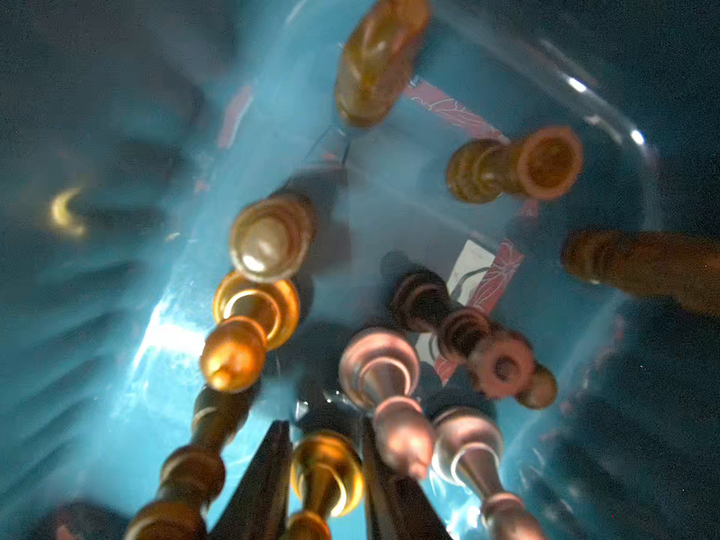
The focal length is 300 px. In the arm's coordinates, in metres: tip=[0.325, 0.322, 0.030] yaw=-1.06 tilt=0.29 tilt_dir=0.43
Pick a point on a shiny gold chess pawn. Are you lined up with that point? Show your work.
Shiny gold chess pawn: at (325, 471)
Going straight down, the gripper lands at: (328, 410)
Offset right in the picture: about -0.001 m
Offset up in the picture: about -0.010 m
Picture right, in the arm's axes = (cos(yaw), sin(yaw)) = (cos(-1.06), sin(-1.06)) = (0.489, -0.872)
Picture up, in the arm's axes = (-sin(yaw), cos(yaw)) = (0.872, 0.489)
Move = offset right * picture right + offset up * picture up = -0.001 * (0.489, -0.872) + (-0.010) * (0.872, 0.489) = (-0.009, -0.004) m
Goal = tip + move = (0.325, 0.322) + (-0.009, -0.004) = (0.316, 0.318) m
Distance to move = sqrt((-0.009)^2 + (-0.004)^2) = 0.010 m
Lined up (within 0.02 m)? 0.010 < 0.02, so yes
